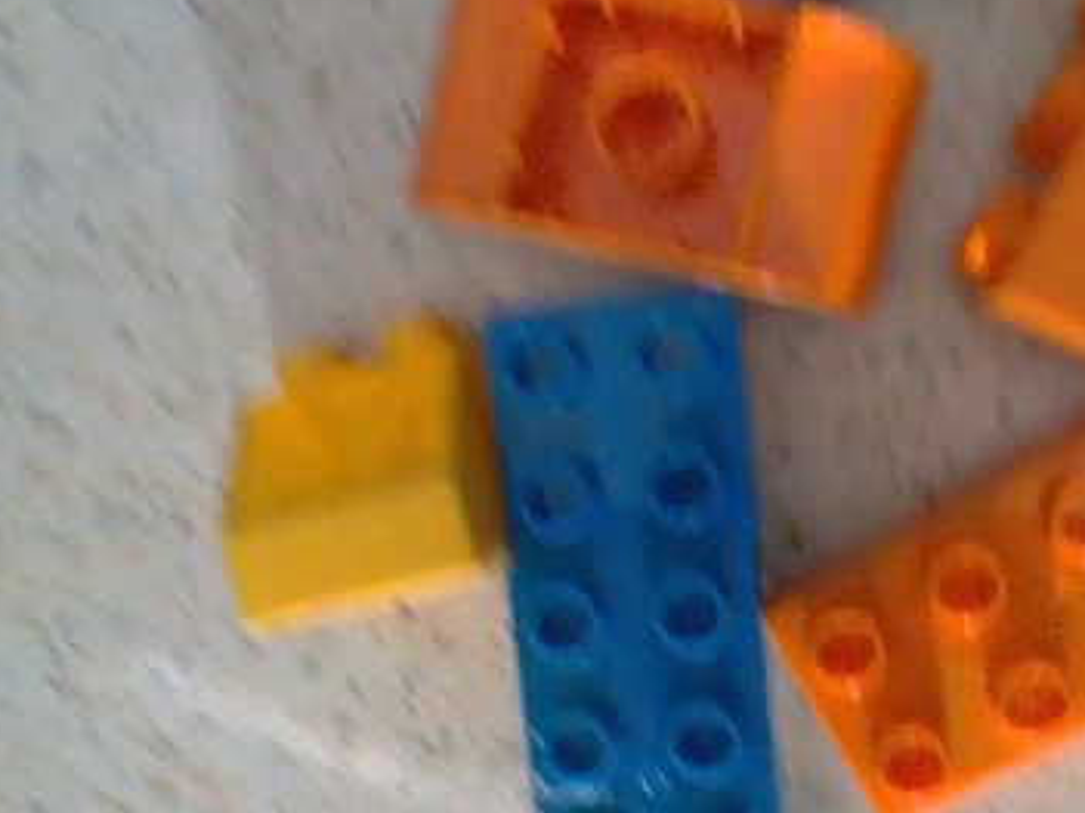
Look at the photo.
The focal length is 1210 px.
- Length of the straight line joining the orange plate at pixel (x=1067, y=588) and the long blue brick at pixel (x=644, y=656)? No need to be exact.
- ~2 inches.
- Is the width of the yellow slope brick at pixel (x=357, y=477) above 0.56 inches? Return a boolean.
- True
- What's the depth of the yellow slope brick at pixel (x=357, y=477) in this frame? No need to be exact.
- ~6 inches.
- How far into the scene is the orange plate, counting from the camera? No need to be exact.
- ~6 inches.
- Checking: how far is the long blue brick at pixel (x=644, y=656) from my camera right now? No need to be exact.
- ~6 inches.
